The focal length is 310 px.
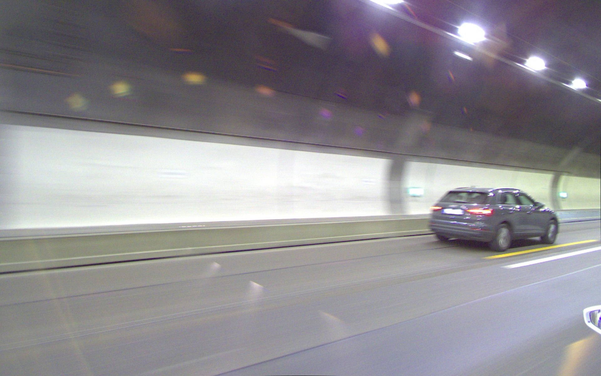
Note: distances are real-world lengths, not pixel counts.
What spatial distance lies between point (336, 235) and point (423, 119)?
34.9 ft

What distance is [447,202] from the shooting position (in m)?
7.07

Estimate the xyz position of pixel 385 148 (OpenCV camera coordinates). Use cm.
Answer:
(435, -214, 1626)

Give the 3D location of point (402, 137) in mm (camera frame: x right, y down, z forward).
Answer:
(5329, -2698, 16437)

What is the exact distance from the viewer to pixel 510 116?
19.0m

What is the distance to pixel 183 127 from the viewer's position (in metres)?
11.1

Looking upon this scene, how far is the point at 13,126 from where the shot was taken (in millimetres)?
8924

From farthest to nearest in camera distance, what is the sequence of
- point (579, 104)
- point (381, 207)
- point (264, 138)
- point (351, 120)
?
point (579, 104) > point (381, 207) > point (351, 120) > point (264, 138)

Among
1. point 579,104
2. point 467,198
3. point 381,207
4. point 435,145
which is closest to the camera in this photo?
point 467,198

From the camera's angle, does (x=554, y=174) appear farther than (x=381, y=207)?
Yes

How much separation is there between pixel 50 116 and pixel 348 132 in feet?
36.7

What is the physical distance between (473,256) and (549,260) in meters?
1.54

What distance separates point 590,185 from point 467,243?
1407 inches

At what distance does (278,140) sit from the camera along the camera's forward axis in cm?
1316

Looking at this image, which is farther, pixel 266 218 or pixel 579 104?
pixel 579 104

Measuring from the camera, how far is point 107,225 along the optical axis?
9.91 meters

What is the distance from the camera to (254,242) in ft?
23.7

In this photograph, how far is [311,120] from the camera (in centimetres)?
1334

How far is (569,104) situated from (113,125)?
2553 centimetres

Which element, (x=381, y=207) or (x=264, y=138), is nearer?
(x=264, y=138)

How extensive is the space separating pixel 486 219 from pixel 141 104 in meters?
10.7

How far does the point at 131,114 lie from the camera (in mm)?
10173

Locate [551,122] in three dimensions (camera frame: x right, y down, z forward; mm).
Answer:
(17206, -4486, 21300)
